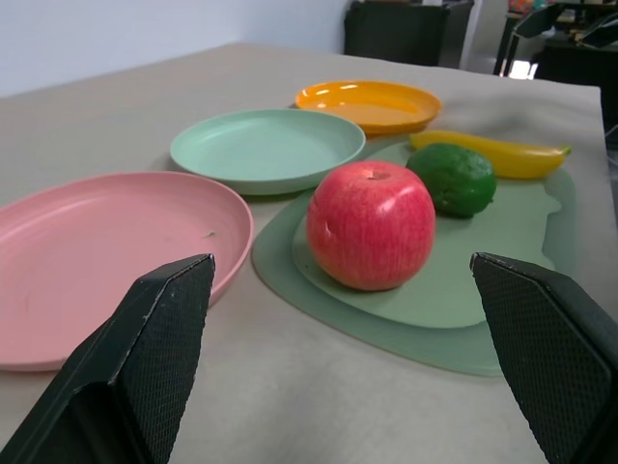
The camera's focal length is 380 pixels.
Q1. If you average the pixel positions of the apple and the curved yellow toy banana, is the result to the right or left of the apple?
A1. Right.

Q2. To decrease the gap between the curved yellow toy banana and the apple by moving only the curved yellow toy banana, do I sweep it left or right in the image?
A2. Left.

Q3. Is `depth(the apple) - depth(the curved yellow toy banana)` negative or positive?
A3. Negative.

